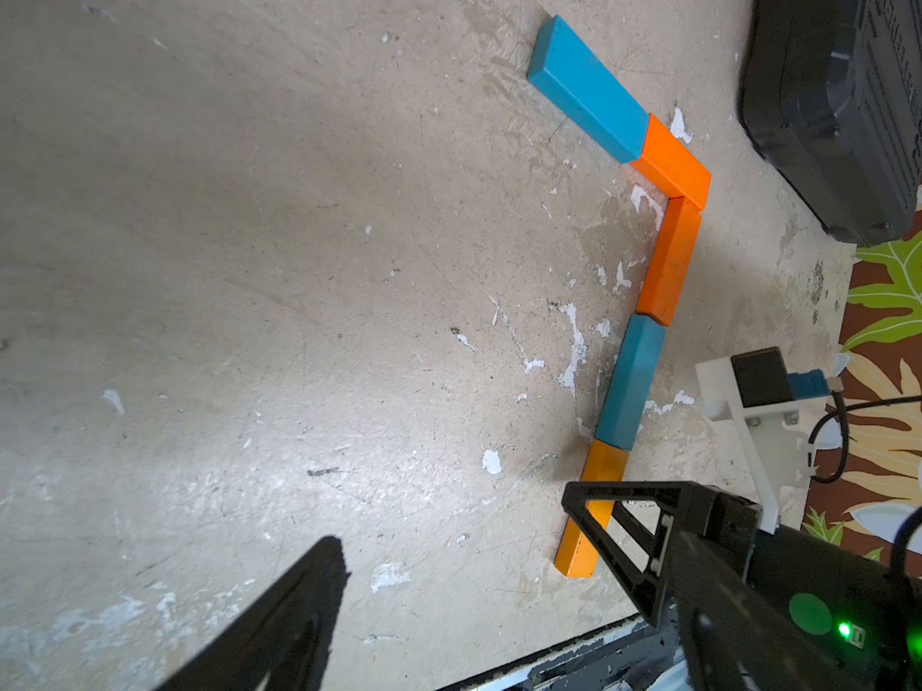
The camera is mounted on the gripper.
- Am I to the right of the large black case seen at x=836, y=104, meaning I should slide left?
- Nope
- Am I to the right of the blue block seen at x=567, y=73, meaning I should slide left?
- Nope
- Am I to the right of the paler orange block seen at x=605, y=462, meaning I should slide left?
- Nope
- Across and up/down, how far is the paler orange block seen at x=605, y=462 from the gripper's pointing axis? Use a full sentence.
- To line the gripper up with the paler orange block seen at x=605, y=462 in its own frame, it should move 6.6 cm right and 10.8 cm down.
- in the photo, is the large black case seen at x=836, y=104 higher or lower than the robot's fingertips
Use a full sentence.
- In the photo, the large black case seen at x=836, y=104 appears higher than the robot's fingertips.
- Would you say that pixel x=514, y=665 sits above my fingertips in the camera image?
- Nope.
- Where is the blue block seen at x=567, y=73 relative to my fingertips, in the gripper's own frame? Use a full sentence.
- The TCP reaches the blue block seen at x=567, y=73 after a tool-frame translation of 3.0 cm right, 11.4 cm up and 18.6 cm forward.
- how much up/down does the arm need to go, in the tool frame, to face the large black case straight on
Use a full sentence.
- In the wrist camera image, the vertical offset of the large black case from the gripper's pointing line is 10.5 cm up.
